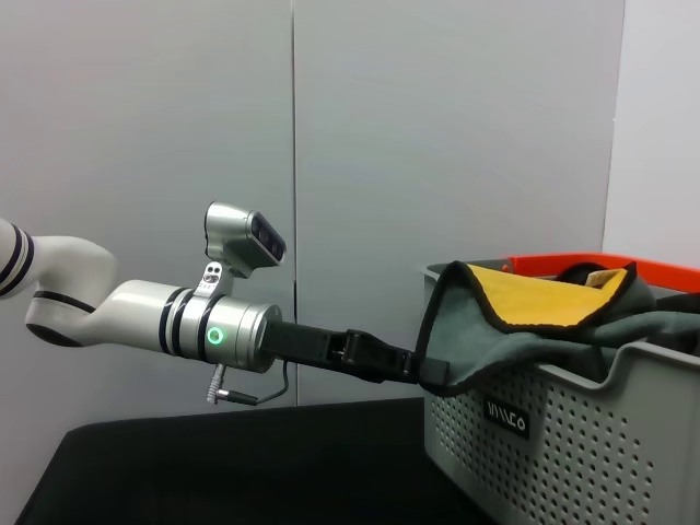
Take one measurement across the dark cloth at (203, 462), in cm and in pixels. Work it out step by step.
Physical size ≈ 37.9 cm
Endpoints: (50, 462), (430, 462)
Size in pixels = 430 − 50 = 380 px
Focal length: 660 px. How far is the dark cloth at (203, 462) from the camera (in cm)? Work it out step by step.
Distance from the camera = focal length × physical size ÷ size in pixels = 660 × 37.9 ÷ 380 = 65.8 cm
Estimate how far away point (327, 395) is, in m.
0.82
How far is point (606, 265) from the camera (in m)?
0.74
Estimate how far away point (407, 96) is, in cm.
76.8
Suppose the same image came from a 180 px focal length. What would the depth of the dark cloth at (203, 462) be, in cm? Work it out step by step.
Distance from the camera = focal length × physical size ÷ size in pixels = 180 × 37.9 ÷ 380 = 18.0 cm
